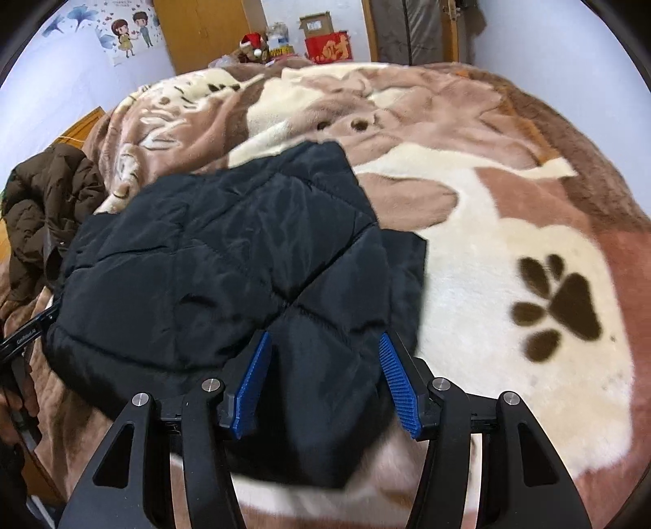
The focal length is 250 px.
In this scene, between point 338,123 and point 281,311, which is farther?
point 338,123

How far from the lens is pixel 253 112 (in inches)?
16.86

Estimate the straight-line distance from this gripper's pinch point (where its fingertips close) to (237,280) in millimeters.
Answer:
58

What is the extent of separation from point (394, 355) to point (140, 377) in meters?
0.145

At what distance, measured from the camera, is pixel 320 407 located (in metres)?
0.104

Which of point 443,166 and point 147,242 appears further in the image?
point 443,166

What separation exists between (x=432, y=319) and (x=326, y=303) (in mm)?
113

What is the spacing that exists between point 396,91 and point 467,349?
0.528m

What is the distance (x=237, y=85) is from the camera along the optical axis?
20.27 inches

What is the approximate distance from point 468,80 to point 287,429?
2.325ft

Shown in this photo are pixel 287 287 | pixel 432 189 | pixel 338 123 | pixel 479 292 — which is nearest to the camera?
pixel 287 287

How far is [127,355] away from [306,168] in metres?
0.185

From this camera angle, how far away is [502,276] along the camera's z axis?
0.194 m

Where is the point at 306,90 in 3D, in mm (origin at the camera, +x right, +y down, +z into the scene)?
(-40, -399, 441)

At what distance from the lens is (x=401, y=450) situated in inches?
5.68

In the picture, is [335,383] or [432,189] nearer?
[335,383]

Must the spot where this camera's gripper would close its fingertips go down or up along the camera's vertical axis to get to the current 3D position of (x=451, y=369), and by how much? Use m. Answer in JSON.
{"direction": "down", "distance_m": 0.040}

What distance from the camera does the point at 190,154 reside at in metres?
0.439

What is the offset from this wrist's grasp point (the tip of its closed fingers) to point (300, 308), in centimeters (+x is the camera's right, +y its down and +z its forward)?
(-1.4, -1.8, 0.2)

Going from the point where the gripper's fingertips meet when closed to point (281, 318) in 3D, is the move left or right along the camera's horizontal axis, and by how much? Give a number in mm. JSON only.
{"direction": "left", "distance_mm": 23}

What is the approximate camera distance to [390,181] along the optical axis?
28.8 centimetres

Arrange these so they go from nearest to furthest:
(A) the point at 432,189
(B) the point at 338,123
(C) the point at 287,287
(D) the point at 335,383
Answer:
(D) the point at 335,383 → (C) the point at 287,287 → (A) the point at 432,189 → (B) the point at 338,123

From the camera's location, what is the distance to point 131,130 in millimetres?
403

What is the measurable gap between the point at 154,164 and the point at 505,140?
726 mm

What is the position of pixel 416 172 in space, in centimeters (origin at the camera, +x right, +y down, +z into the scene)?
(12.0, -13.2, 29.4)

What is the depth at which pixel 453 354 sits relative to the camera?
0.575 feet

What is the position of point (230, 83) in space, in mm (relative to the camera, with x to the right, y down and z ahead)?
(-287, -582, 562)
